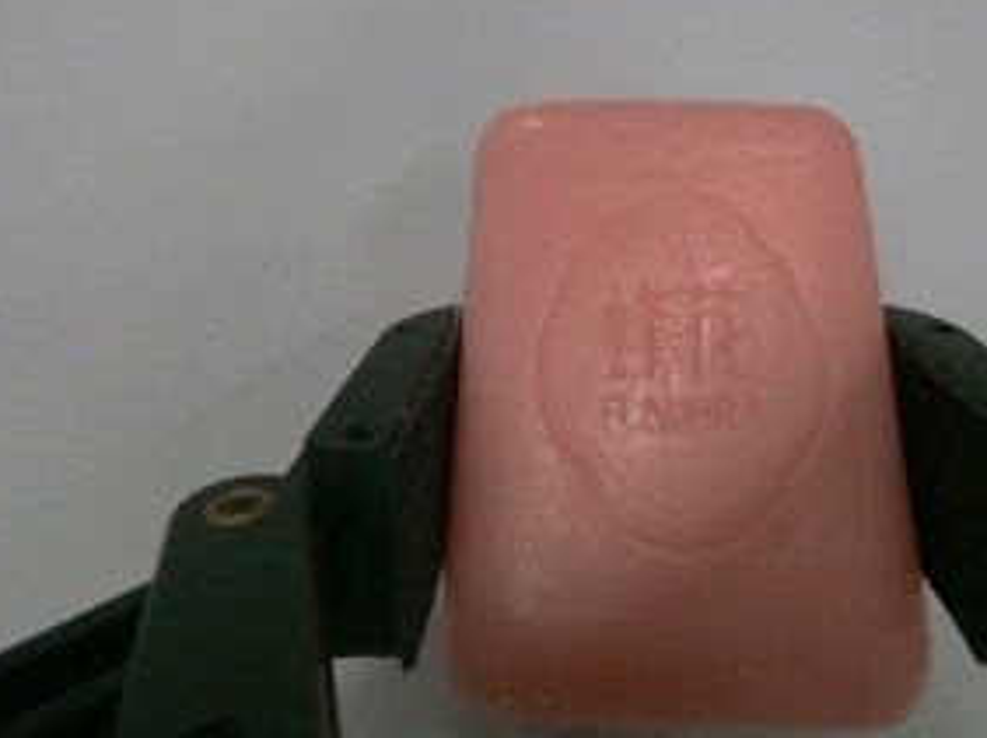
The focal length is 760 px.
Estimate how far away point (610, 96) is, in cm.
14.4
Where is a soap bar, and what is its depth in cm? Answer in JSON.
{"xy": [684, 564], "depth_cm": 7.4}
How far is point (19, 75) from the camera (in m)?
0.14
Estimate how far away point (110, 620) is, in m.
0.06
